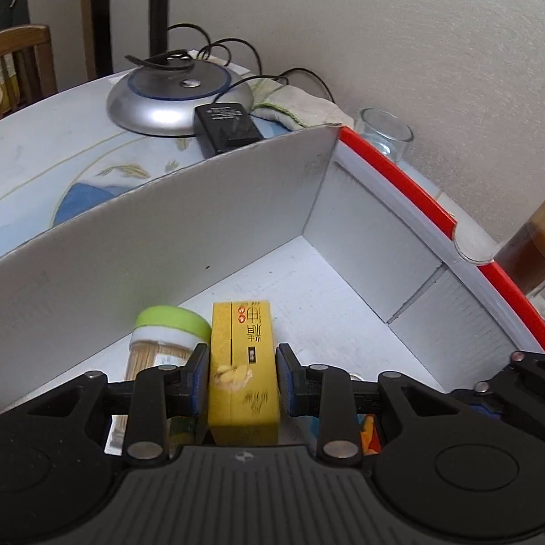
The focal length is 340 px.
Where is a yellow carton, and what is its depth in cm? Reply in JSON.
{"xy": [243, 354], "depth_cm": 13.7}
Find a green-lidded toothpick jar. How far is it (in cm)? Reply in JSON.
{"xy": [171, 327], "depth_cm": 16.8}
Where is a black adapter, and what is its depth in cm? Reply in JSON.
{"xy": [227, 128], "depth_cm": 28.5}
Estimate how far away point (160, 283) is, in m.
0.192
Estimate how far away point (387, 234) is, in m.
0.197
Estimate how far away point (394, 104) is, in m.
0.392
